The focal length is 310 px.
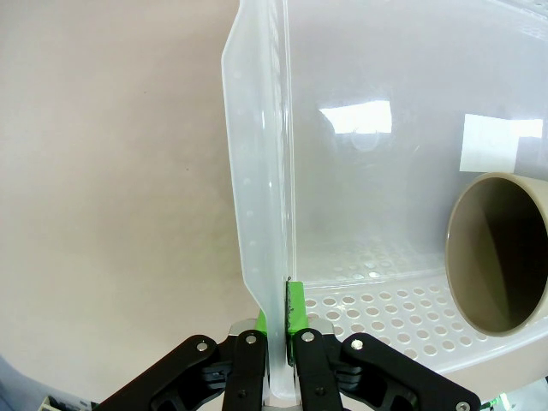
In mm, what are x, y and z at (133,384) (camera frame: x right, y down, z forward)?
(-41, 52, 75)

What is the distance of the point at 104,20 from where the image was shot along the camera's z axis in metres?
0.14

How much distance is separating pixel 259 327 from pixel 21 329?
354 millimetres

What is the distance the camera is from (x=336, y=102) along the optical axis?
0.16 metres

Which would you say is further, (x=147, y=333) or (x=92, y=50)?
(x=147, y=333)

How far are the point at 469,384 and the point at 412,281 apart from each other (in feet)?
0.65

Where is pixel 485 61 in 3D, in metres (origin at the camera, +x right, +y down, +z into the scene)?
(0.131, -0.092, 0.144)

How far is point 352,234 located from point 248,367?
0.13 metres

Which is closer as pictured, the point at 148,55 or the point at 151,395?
the point at 151,395

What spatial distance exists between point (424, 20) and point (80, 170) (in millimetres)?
236

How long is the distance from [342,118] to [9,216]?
279 millimetres

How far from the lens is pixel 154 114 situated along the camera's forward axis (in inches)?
6.57

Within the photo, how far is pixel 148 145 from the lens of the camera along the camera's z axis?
0.572ft

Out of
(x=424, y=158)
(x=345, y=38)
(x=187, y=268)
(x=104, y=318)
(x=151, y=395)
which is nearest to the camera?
(x=151, y=395)

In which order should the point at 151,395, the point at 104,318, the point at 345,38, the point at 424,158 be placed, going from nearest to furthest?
the point at 151,395 < the point at 345,38 < the point at 424,158 < the point at 104,318

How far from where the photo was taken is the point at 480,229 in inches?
7.09

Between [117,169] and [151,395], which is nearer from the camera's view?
[151,395]

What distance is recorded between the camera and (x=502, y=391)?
272mm

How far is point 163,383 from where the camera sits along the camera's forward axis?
77 mm

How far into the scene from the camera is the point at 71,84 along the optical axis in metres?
0.16

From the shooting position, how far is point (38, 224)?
20.3 centimetres

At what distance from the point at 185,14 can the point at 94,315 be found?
25.1 centimetres

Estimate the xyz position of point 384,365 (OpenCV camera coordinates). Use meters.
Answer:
(0.034, 0.047, 0.082)
